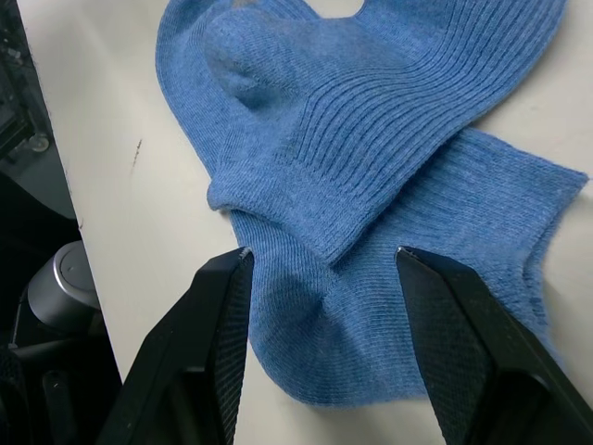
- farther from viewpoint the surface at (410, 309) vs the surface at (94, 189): the surface at (94, 189)
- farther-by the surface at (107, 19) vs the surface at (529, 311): 153 millimetres
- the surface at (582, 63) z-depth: 111 millimetres
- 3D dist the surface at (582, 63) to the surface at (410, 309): 96 millimetres
